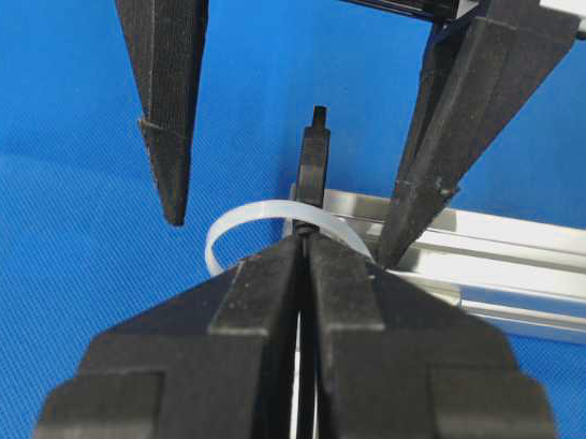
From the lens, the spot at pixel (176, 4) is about 0.13 metres away.
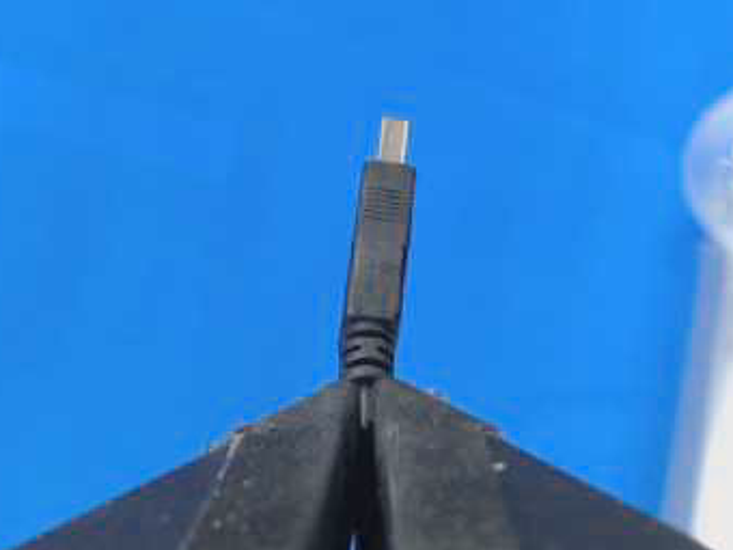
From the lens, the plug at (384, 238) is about 0.17 metres away.
